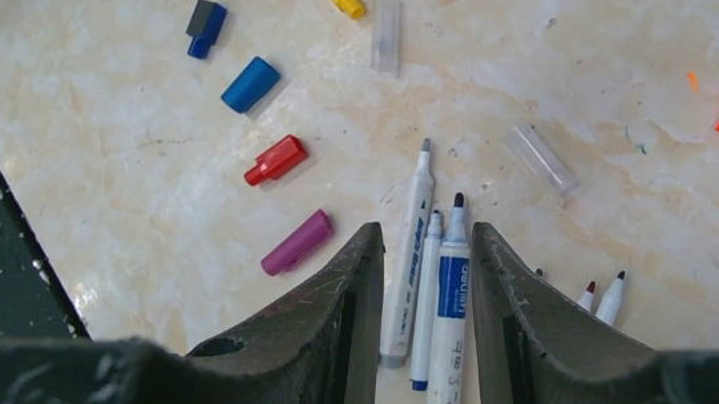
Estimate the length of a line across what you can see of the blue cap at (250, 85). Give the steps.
Physical span ≈ 3.2 cm
Endpoints: (229, 107), (270, 65)
Apparent span = sqrt((270 - 229)^2 + (107 - 65)^2) = 59 px
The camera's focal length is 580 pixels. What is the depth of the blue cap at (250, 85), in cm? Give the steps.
Distance from the camera = focal length * physical span / apparent span = 580 * 3.2 / 59 = 31.5 cm
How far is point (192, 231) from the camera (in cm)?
31.7
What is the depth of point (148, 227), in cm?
32.3
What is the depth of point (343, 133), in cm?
30.8
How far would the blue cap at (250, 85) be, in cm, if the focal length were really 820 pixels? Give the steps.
Distance from the camera = focal length * physical span / apparent span = 820 * 3.2 / 59 = 44.5 cm
